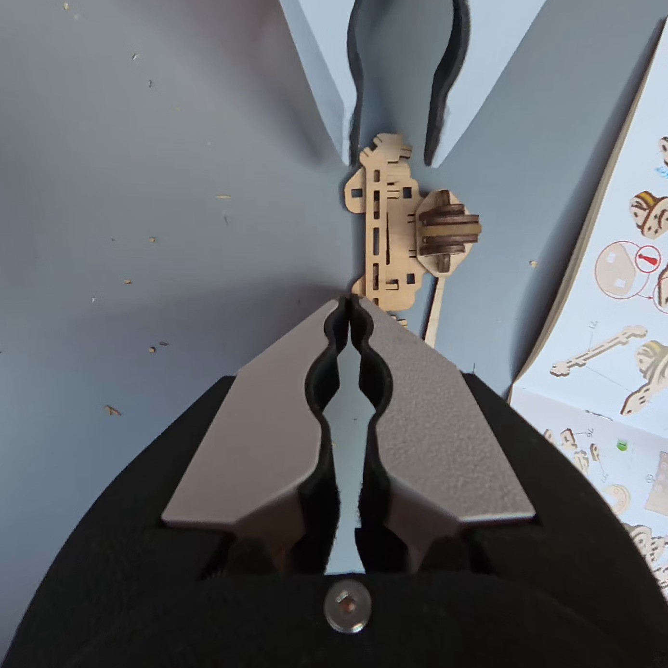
### How far does the spot at (449, 268) lie from the point of view of this shot?
Roughly 143 mm.

### Measure the straight-line distance from the spot at (31, 30) to the spot at (136, 334).
Best guess: 114 mm.

### At what distance from the camera does the spot at (249, 22) appear?
Somewhere near 144 mm.

### Determine the distance from the spot at (482, 146) to the spot at (449, 268).
Best guess: 51 mm.

### Report the depth value at the spot at (136, 334).
I'd say 162 mm.

